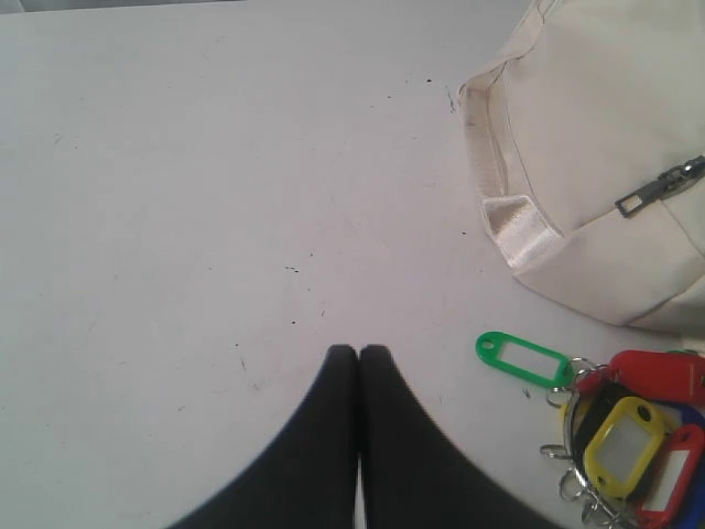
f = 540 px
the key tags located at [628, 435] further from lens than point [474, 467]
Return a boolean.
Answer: True
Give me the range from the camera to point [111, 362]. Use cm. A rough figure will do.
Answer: 28 centimetres
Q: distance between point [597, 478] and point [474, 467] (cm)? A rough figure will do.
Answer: 17 centimetres
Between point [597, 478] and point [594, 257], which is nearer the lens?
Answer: Point [597, 478]
